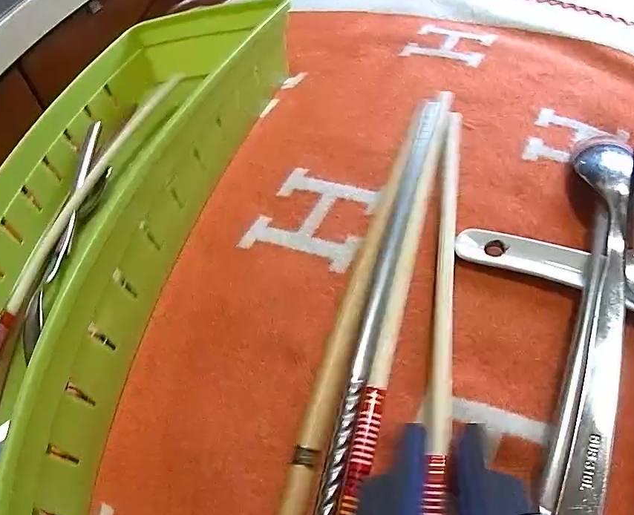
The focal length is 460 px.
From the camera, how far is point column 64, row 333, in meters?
Seen from the camera, point column 64, row 333 lies at a depth of 0.123 meters.
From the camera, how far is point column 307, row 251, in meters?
Seen from the camera, point column 307, row 251 lies at a depth of 0.170 meters.
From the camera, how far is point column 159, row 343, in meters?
Seen from the camera, point column 159, row 343 lies at a depth of 0.161 meters.
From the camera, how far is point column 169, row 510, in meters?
Seen from the camera, point column 169, row 510 lies at a depth of 0.124 meters.
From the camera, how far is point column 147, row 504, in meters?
Seen from the camera, point column 147, row 504 lies at a depth of 0.126 meters.
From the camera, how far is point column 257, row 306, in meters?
Seen from the camera, point column 257, row 306 lies at a depth of 0.160 meters.
